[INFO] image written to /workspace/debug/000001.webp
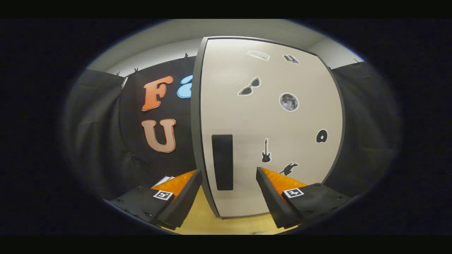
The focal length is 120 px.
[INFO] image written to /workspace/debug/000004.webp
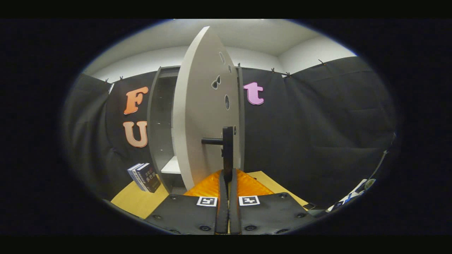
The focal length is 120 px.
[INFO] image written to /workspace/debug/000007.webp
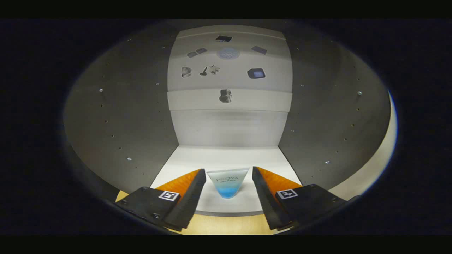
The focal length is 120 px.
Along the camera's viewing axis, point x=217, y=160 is 33 cm out.
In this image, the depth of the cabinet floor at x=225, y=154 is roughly 36 cm.
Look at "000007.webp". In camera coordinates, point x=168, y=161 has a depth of 31 cm.
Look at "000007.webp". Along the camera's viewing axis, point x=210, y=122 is 35 cm out.
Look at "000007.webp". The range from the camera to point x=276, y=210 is 6 cm.
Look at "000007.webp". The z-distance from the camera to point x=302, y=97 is 24 cm.
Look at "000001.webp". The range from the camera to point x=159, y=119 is 72 cm.
